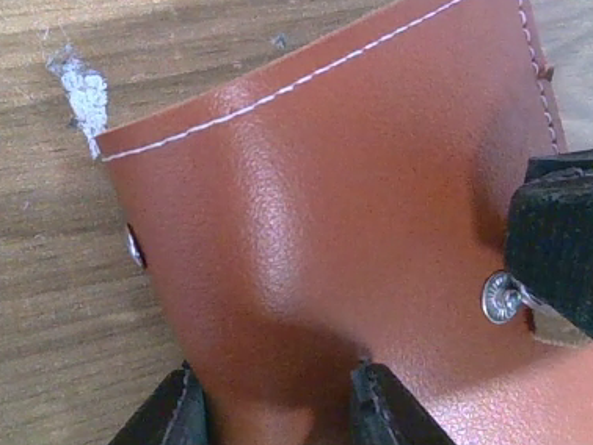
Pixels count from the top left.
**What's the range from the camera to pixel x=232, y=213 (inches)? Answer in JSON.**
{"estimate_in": 3.1}

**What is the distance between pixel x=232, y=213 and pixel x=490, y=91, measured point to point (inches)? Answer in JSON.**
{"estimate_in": 1.8}

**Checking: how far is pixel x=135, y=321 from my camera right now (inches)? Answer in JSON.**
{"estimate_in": 3.7}

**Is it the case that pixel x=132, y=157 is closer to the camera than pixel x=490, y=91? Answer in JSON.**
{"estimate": true}

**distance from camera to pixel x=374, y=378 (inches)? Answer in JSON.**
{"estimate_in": 3.5}

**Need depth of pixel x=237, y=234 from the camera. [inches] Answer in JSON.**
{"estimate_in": 3.1}

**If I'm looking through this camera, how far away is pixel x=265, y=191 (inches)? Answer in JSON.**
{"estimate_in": 3.2}

